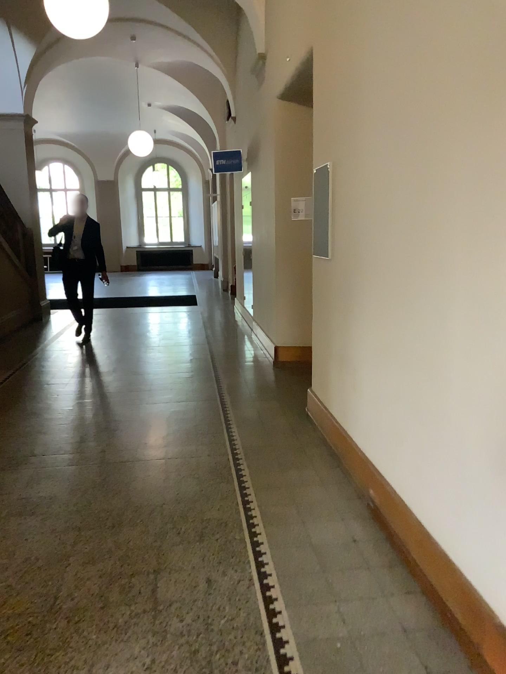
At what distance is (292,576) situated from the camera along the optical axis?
7.65 feet

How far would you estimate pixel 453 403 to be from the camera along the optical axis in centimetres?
202

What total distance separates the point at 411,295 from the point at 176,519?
5.20ft

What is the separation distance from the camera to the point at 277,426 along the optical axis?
412cm

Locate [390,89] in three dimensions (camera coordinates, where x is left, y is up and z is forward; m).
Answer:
(-0.61, 1.06, 2.47)

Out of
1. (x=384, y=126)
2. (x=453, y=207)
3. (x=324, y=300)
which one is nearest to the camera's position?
(x=453, y=207)

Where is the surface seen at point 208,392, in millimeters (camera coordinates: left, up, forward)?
(389, -558, 4977)

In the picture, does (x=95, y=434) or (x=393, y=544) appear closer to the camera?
(x=393, y=544)

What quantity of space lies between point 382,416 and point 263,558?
0.90m

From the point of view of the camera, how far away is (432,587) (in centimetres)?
216

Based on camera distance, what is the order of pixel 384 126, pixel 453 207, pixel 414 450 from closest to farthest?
pixel 453 207 → pixel 414 450 → pixel 384 126

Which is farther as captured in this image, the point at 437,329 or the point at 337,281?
the point at 337,281

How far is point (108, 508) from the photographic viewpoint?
9.60 feet

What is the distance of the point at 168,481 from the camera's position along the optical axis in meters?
3.23

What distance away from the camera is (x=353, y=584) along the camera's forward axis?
89.5 inches

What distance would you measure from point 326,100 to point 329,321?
4.67 feet

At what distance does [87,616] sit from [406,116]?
7.69 feet

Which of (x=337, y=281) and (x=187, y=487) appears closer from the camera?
(x=187, y=487)

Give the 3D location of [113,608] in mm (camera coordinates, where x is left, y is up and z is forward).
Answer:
(533, -1072, 2152)

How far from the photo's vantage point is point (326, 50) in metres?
3.47

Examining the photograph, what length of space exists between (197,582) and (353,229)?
1.97 meters

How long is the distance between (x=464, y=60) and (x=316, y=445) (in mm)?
2567

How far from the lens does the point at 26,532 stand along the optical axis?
2.71m
